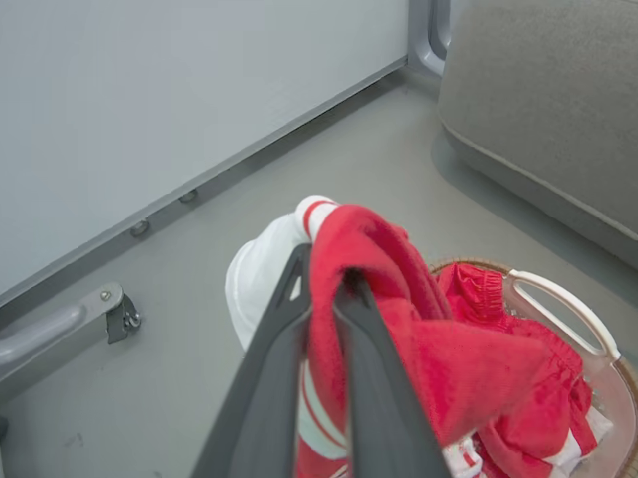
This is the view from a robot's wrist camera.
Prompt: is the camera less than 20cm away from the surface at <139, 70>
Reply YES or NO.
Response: NO.

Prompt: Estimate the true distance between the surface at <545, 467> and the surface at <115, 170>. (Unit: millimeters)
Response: Just about 653mm.

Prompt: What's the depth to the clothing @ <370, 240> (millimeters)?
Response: Around 105mm.

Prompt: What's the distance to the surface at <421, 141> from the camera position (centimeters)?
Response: The camera is 72.3cm from the surface at <421, 141>.

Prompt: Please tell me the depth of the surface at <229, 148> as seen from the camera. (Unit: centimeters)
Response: Looks like 64.8cm.

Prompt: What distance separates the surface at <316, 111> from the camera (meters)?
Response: About 0.717m.

